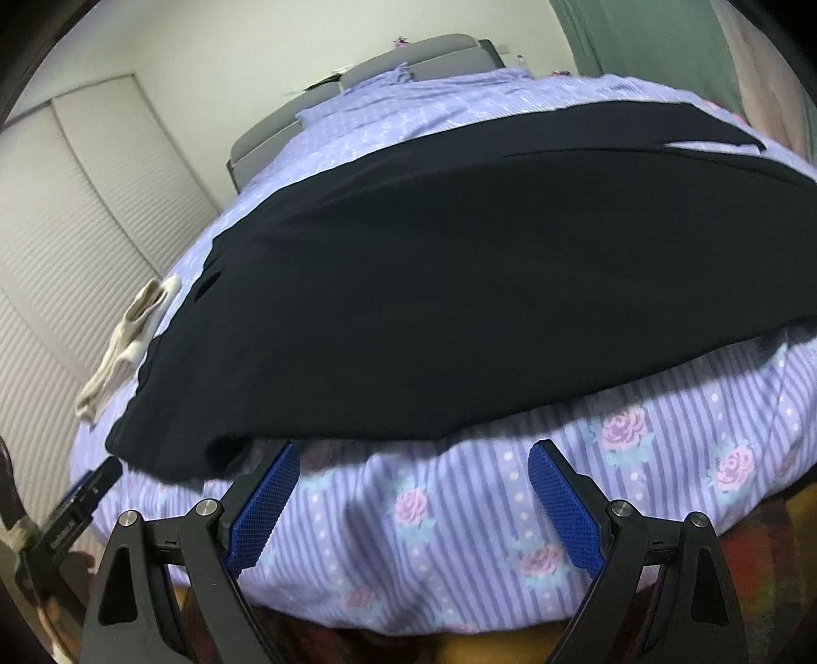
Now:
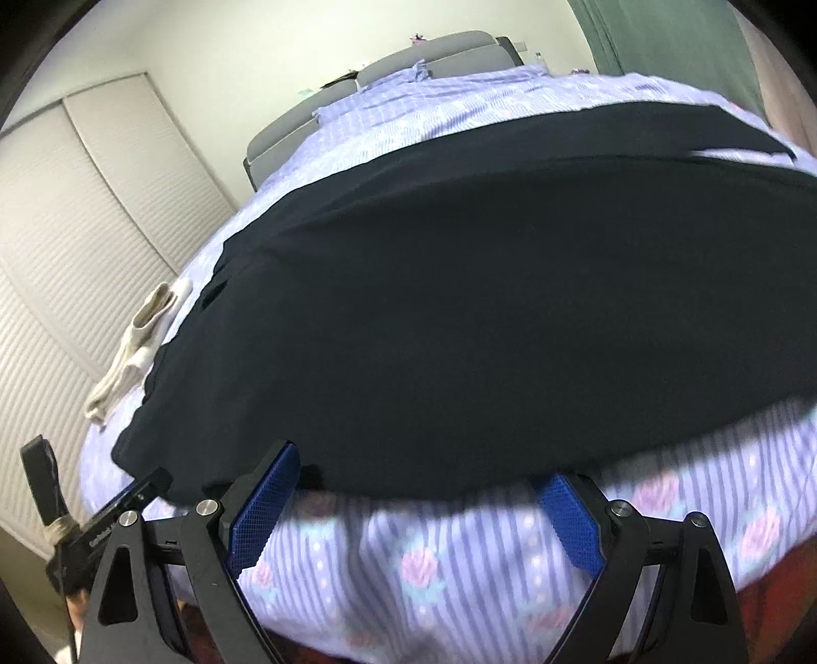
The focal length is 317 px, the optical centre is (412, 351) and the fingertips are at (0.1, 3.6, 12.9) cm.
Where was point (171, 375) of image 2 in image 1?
[165, 363]
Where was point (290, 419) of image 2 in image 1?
[288, 385]
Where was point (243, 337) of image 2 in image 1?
[237, 314]
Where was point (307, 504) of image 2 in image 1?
[304, 459]
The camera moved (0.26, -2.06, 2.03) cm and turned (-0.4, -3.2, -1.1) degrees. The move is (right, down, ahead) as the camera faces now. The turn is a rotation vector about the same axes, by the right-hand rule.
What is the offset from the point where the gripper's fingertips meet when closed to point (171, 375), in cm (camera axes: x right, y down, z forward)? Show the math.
Match in image 1: (165, 363)
Lens distortion: noticeable, but triangulation still works here
Corrected for the turn = (165, 363) rotated by (0.4, 3.2, 1.1) degrees = (192, 356)
Parallax in x = 192 - 171 = 21 px
Pixels from centre = 192 - 412 = -220 px
Depth = (focal length * move right - pixels from centre * move ahead) / parallax = (317 * 0.26 - (-220) * 2.03) / 21 = (82.42 - (-446.6)) / 21 = 529.02 / 21 = 25.2 cm
Right of the camera: about -24.5 cm
Down from the camera: about 2.4 cm
Offset = (right, down, depth) - fingertips = (-24.5, 2.4, 25.2) - (0.1, 3.6, 12.9) = (-24.6, -1.2, 12.3) cm
Is that point where the fingertips would close? no
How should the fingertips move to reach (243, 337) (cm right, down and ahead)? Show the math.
Match in image 1: (237, 314)
Lens distortion: too large to triangulate
Depth: about 20.3 cm
Right of the camera: about -12.1 cm
Down from the camera: about -1.0 cm
Offset = (right, down, depth) - fingertips = (-12.1, -1.0, 20.3) - (0.1, 3.6, 12.9) = (-12.2, -4.6, 7.4) cm
Is that point where the fingertips would close? no
